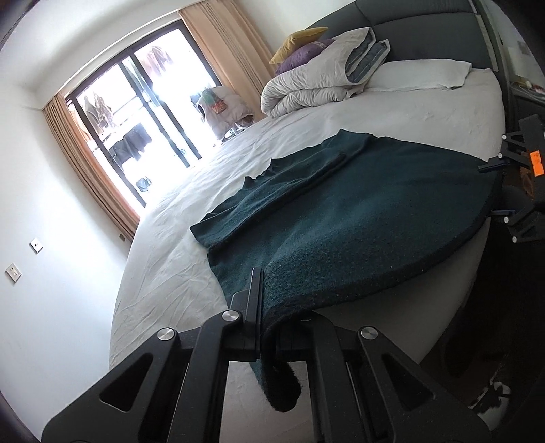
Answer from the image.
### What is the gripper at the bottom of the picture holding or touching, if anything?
Part of a dark green garment

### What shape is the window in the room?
The window is rectangular, though it looks tilted in this view.

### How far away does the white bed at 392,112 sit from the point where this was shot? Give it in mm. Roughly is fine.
I'd say 573 mm.

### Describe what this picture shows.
A black gripper holds part of a dark green garment spread over a bed with white sheets, with a folded duvet and pillows near the headboard and a bright window with curtains behind.

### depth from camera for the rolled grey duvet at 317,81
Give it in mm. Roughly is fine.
Approximately 1052 mm.

